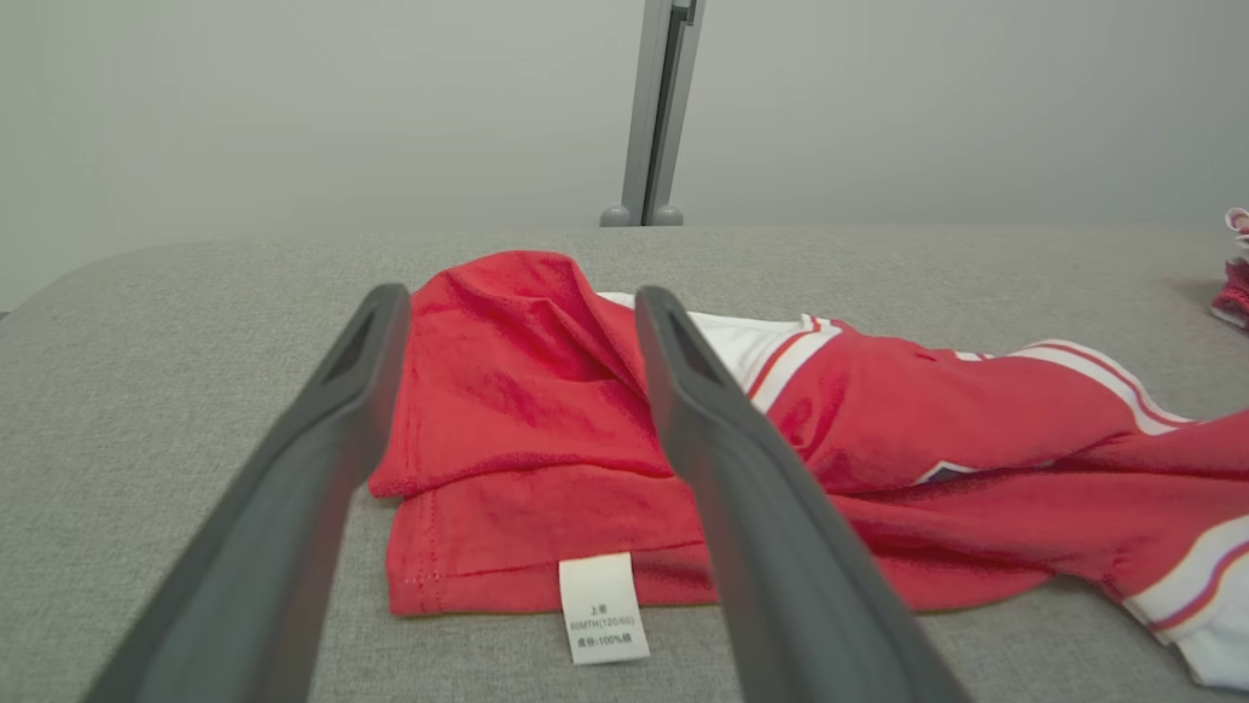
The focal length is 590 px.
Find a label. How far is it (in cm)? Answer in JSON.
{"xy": [602, 608], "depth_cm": 19.5}
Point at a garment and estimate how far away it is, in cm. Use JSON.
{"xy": [517, 412], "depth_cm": 25.5}
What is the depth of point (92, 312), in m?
0.370
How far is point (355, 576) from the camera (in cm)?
21.6
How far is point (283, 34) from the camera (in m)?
0.648
